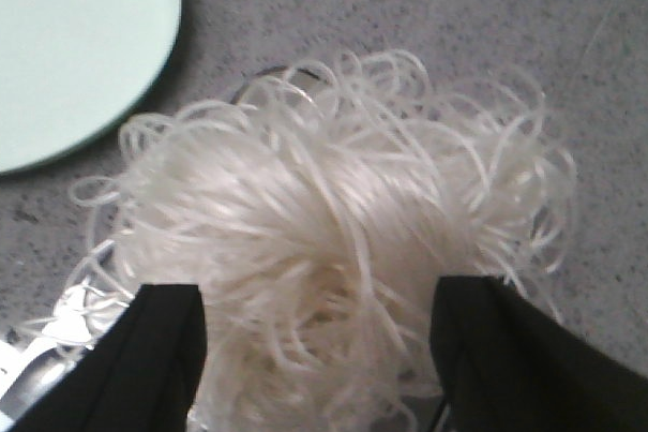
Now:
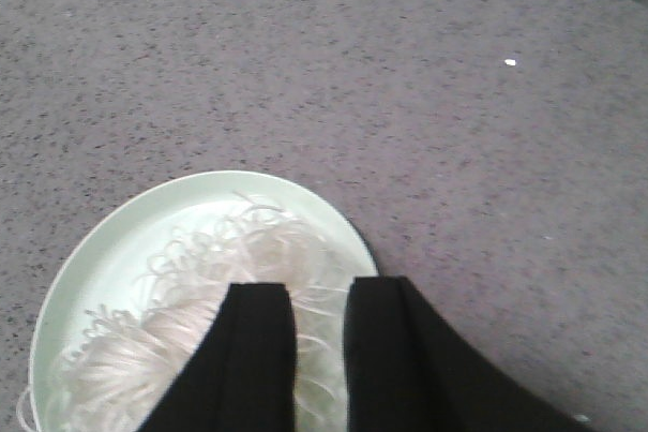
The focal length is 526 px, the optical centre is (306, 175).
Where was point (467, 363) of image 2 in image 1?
on the gripper
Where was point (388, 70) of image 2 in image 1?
out of view
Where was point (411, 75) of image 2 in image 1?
out of view
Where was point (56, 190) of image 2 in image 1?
out of view
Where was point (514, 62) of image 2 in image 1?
out of view
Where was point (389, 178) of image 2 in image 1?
out of view
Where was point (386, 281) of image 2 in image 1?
on the gripper
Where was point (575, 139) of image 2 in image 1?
out of view
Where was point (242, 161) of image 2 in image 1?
out of view
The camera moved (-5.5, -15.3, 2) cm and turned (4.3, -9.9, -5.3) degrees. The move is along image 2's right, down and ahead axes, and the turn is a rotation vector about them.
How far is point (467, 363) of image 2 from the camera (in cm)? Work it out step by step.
Match in image 1: it moves with the camera, so can't triangulate
Estimated depth ≈ 7.8 cm
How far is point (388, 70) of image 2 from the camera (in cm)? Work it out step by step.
Match in image 1: out of view, so can't triangulate
Estimated depth ≈ 37.3 cm
